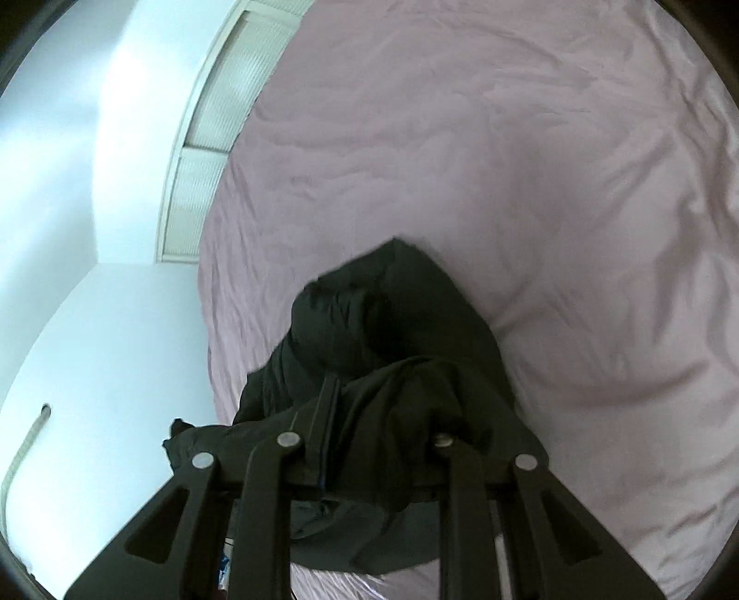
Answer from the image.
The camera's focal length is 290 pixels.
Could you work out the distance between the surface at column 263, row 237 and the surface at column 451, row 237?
~46.6 centimetres
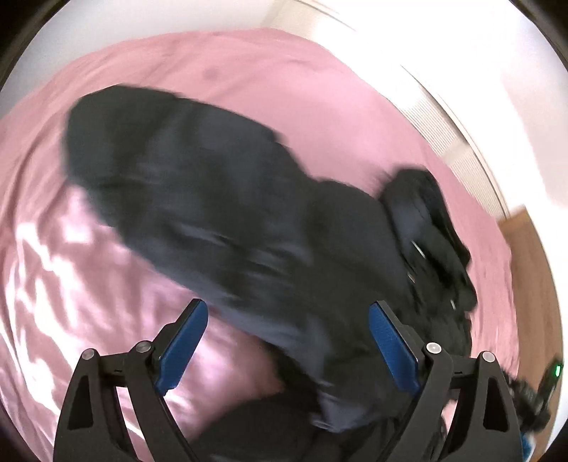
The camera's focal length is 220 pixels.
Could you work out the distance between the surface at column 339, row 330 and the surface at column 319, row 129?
~38.4 centimetres
